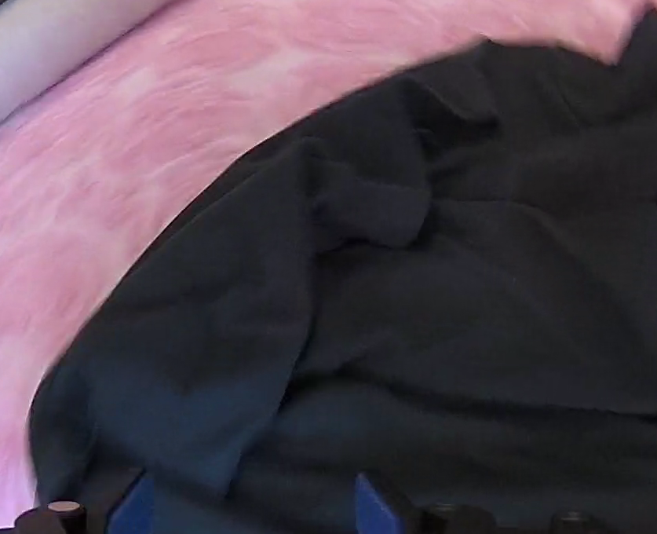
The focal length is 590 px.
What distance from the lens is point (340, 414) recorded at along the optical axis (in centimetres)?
24.8

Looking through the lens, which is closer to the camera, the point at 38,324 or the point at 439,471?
the point at 439,471

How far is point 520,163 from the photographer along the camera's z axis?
336 mm

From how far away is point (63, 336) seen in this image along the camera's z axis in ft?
1.16

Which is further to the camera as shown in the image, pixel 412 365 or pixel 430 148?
pixel 430 148

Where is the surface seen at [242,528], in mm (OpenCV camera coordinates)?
(-34, 106, 220)

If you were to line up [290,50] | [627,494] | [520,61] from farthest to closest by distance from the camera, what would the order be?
[290,50], [520,61], [627,494]

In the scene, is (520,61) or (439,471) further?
(520,61)

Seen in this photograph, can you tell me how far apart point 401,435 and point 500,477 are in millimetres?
46

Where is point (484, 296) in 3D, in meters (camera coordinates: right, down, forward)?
(0.075, 0.013, 0.273)

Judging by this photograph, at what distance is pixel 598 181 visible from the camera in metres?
0.31

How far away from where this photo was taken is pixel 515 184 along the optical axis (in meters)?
0.32

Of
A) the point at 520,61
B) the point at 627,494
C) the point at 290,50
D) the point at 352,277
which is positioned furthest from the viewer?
the point at 290,50

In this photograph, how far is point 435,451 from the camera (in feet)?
0.77

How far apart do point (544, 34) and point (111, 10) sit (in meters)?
0.43

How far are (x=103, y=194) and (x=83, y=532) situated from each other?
1.273ft

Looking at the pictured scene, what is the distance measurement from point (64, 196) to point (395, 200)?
11.19 inches

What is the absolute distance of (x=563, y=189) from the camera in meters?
0.31

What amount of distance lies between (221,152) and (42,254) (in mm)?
158

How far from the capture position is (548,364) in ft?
0.83

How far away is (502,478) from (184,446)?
0.14 m

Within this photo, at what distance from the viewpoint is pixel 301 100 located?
46.4cm

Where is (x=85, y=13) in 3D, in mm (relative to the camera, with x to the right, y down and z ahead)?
(-241, -272, 532)
